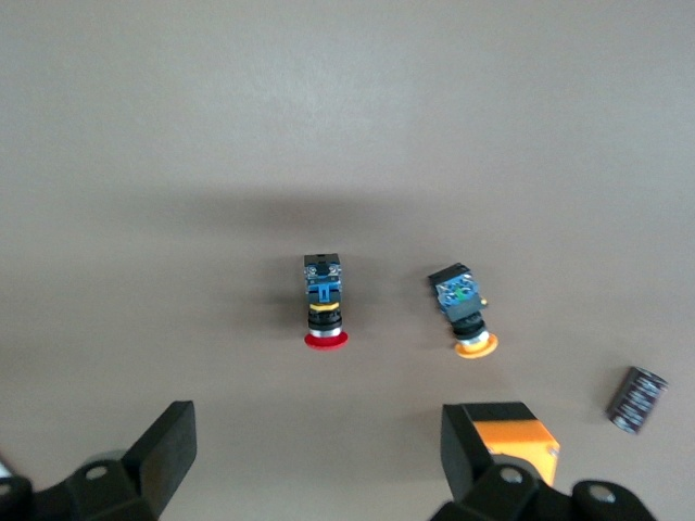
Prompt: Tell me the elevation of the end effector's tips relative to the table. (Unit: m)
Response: 0.216 m

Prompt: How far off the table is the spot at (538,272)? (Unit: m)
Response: 0.000 m

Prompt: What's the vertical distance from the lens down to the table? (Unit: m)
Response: 0.358 m

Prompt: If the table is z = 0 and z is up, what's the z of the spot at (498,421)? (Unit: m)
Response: 0.028 m

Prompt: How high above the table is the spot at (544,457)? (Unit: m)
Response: 0.063 m

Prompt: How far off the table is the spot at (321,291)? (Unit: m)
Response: 0.034 m

